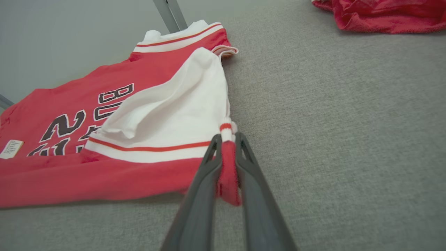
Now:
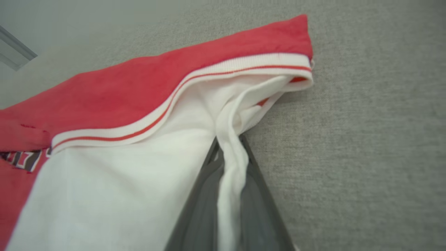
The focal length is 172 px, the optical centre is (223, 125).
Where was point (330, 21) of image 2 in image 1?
[245, 40]
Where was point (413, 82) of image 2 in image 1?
[280, 59]
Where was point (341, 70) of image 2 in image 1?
[249, 61]
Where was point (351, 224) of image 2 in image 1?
[253, 116]
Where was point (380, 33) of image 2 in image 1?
[268, 42]
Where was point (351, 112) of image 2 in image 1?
[253, 77]
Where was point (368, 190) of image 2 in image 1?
[259, 103]
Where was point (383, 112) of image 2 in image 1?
[266, 74]
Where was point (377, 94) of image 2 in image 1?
[264, 67]
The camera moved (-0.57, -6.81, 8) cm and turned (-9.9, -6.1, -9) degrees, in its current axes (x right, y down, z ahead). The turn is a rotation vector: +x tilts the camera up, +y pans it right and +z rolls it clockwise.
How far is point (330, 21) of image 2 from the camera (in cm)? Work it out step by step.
Same point in image 1: (245, 40)
Lens distortion: small
Corrected for the turn = (245, 40) rotated by (9.9, 6.1, 9) degrees = (285, 3)
Disparity in x = 285 - 330 = -45 px
Pixels from centre = 285 - 223 = 62 px
Depth = (focal length · move right - pixels from centre · move ahead) / disparity = (172 · (-0.57) - 62 · 8) / (-45) = (-98.04 - 496) / (-45) = -594.04 / (-45) = 13.2 cm
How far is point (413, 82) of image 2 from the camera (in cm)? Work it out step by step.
Same point in image 1: (280, 59)
Lens distortion: too large to triangulate
Depth ≈ 8.7 cm
